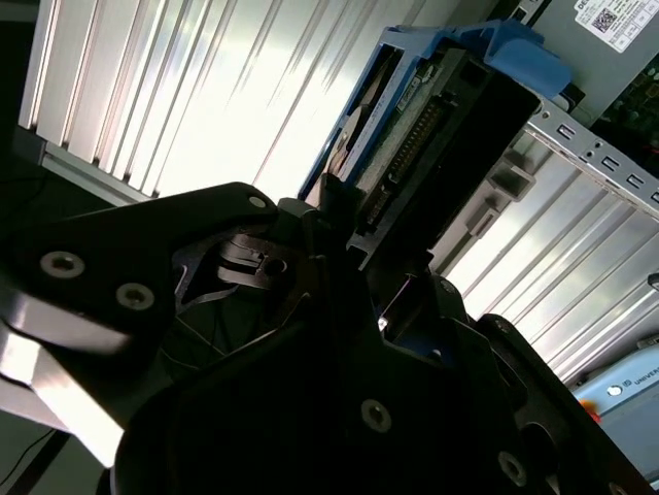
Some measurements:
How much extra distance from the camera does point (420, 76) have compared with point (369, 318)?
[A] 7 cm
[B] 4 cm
B
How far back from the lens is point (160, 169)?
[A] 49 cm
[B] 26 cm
A
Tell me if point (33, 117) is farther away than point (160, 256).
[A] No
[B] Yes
B
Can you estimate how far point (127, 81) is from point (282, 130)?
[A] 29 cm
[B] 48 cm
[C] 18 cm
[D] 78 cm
C
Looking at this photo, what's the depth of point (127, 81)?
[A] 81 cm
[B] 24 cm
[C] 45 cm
C
